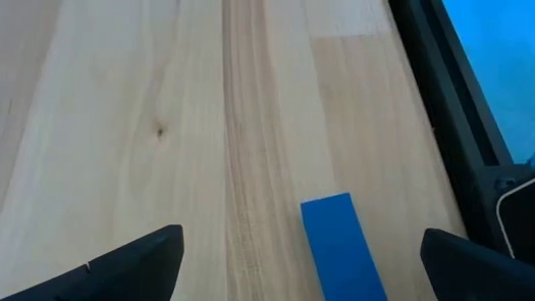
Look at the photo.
What's the approach distance from the fingertips to the tiny blue eraser at pixel [345, 265]?
Answer:
8 mm
how far to the black frame rail at pixel [452, 112] from the fingertips
Answer:
100 mm
What horizontal-and-vertical displacement aligns the gripper with the tiny blue eraser at pixel [345, 265]?
Answer:
right: 17 mm; down: 14 mm
